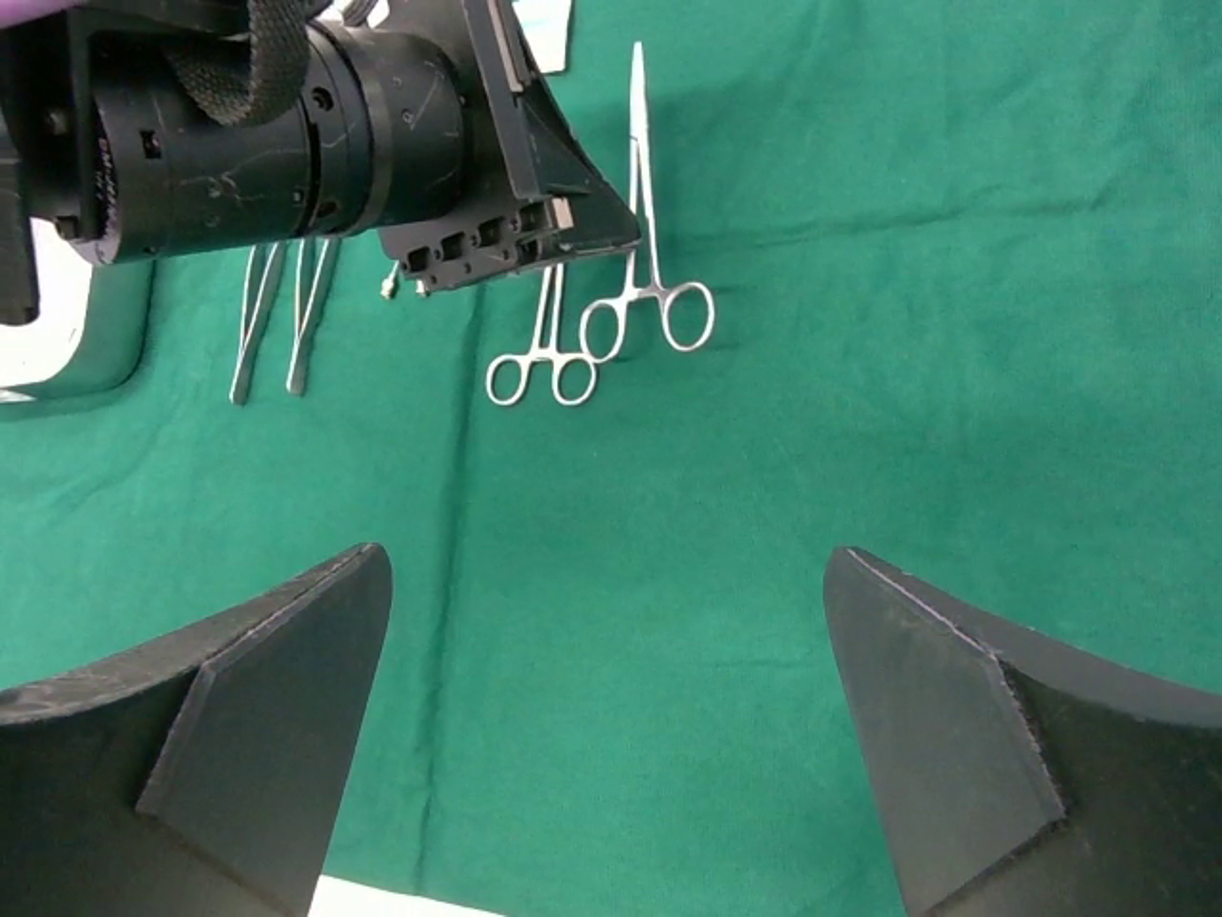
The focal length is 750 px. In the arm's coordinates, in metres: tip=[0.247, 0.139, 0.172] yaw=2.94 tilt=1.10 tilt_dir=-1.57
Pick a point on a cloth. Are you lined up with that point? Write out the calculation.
Cloth: pixel (944, 209)
Spot straight below the gripper: (752, 580)
Gap right in the image ≈ 0.085 m
Gap up in the image ≈ 0.152 m
Image right, in the arm's axes = (cos(yaw), sin(yaw)) = (cos(2.94), sin(2.94)) = (-0.980, 0.200)
Image up, in the arm's axes = (-sin(yaw), cos(yaw)) = (-0.200, -0.980)
Move = gap right · image right + gap up · image up = 0.085 · (-0.980, 0.200) + 0.152 · (-0.200, -0.980) = (-0.114, -0.132) m
New position = tip + move = (0.247, 0.139) + (-0.114, -0.132) = (0.133, 0.007) m
Length of the move = √((-0.114)² + (-0.132)²) = 0.174 m
Lined up (within 0.02 m)? 0.174 ≥ 0.02, so no
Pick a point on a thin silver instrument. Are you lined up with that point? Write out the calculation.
Thin silver instrument: pixel (655, 291)
Spot straight below the gripper: (752, 580)
Gap right in the image ≈ -0.040 m
Gap up in the image ≈ 0.133 m
Image right, in the arm's axes = (cos(yaw), sin(yaw)) = (cos(2.94), sin(2.94)) = (-0.980, 0.200)
Image up, in the arm's axes = (-sin(yaw), cos(yaw)) = (-0.200, -0.980)
Move = gap right · image right + gap up · image up = -0.040 · (-0.980, 0.200) + 0.133 · (-0.200, -0.980) = (0.013, -0.138) m
New position = tip + move = (0.247, 0.139) + (0.013, -0.138) = (0.260, 0.001) m
Length of the move = √(0.013² + (-0.138)²) = 0.139 m
Lined up (within 0.02 m)? 0.139 ≥ 0.02, so no
